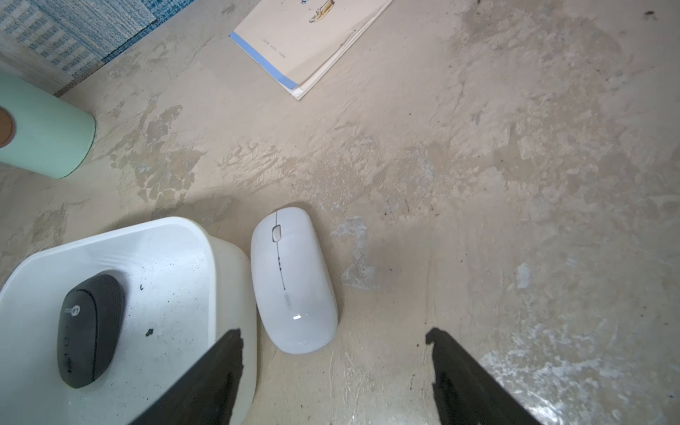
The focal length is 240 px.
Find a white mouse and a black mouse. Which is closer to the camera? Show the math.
White mouse: pixel (291, 279), depth ~ 17.9 cm
Black mouse: pixel (90, 315), depth ~ 23.3 cm
Depths: 17.9 < 23.3
Closer to the camera: white mouse
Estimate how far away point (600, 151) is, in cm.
16.9
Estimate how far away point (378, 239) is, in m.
0.199
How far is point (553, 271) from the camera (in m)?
0.160
